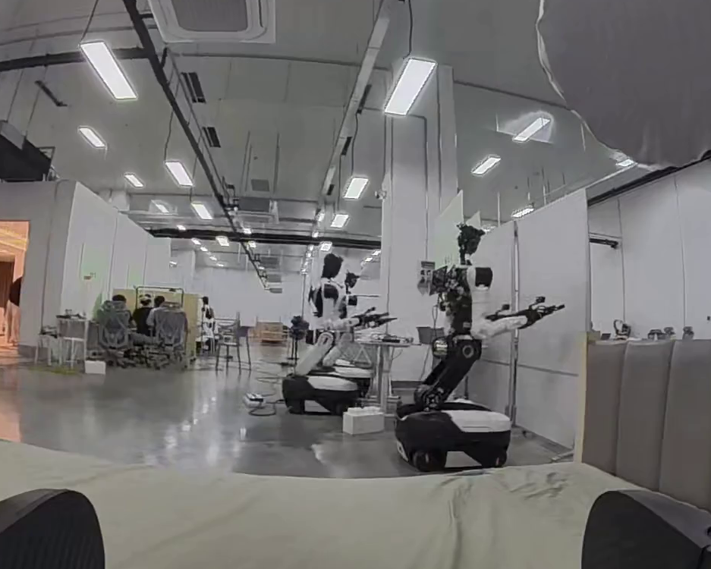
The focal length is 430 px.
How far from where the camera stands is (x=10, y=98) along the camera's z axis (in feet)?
17.966

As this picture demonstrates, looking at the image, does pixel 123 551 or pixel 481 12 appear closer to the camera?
pixel 123 551

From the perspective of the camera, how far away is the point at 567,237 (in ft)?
9.124

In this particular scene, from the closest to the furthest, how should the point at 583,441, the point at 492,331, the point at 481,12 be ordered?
the point at 583,441, the point at 492,331, the point at 481,12

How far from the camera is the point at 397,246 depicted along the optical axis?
257.64 inches

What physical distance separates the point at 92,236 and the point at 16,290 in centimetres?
170.5

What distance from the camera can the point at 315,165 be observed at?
8.642 meters

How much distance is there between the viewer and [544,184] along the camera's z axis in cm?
852.0

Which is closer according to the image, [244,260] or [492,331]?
[492,331]

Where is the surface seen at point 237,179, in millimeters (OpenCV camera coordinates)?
(-2527, -2264, 8874)

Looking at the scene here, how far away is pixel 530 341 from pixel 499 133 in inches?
220.90

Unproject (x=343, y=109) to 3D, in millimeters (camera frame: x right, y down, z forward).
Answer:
(-206, -3162, 7416)

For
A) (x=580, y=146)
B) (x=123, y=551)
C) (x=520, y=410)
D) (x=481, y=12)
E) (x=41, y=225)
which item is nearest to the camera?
(x=123, y=551)

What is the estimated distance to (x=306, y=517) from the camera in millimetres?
740

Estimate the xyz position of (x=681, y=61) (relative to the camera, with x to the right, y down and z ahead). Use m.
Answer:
(0.932, -0.639, 0.901)

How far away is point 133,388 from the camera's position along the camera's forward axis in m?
4.755

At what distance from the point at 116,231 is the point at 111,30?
3.888m

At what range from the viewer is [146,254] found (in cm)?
749.3

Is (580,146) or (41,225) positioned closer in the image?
(41,225)

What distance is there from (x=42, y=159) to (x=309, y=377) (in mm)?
6050

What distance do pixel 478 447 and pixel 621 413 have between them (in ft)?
5.262

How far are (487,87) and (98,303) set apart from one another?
25.924 feet

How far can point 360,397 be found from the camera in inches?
162.93
